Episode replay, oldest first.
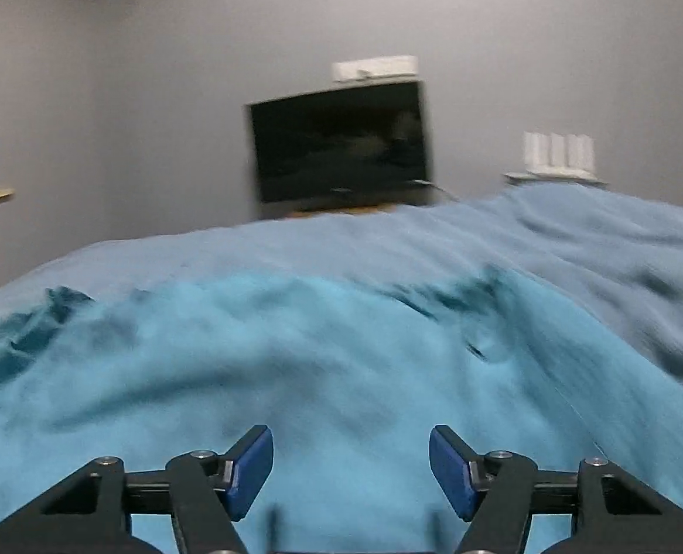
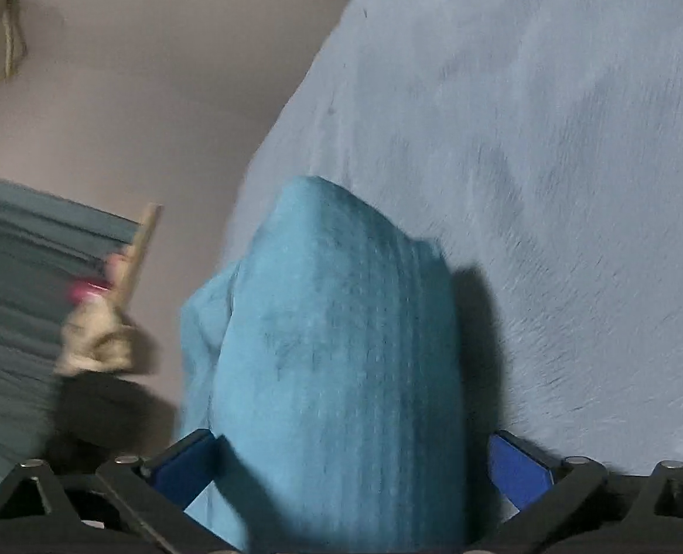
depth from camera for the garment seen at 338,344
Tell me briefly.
0.4 ft from the camera.
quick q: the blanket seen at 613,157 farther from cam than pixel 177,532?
Yep.
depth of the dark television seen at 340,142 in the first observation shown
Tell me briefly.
Estimated at 5.9 ft.
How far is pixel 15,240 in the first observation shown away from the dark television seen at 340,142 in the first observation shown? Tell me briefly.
Straight line: 5.3 ft.
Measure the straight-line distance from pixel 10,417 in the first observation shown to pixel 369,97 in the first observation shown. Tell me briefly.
Estimated: 5.7 ft.
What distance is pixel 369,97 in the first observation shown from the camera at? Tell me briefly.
Maybe 5.6 ft.
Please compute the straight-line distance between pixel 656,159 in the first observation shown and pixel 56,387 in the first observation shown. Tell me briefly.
Around 7.1 ft.
